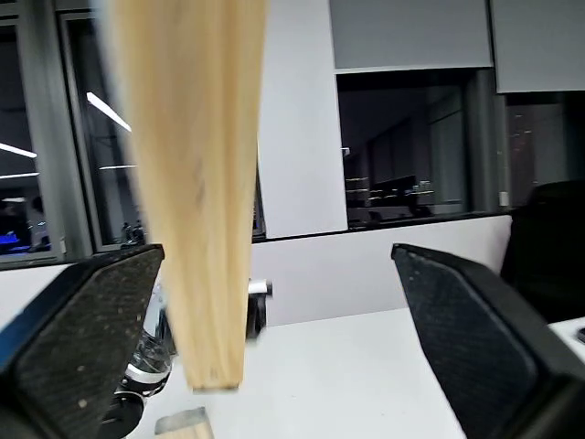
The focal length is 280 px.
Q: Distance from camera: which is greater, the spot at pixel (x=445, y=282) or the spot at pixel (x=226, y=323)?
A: the spot at pixel (x=226, y=323)
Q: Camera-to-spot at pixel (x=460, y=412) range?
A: around 0.063 metres
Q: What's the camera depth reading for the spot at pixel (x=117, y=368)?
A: around 0.072 metres
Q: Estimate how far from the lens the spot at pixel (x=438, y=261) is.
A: around 0.074 metres
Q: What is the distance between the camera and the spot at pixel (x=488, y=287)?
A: around 0.061 metres
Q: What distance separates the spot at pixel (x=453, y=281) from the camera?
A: around 0.066 metres
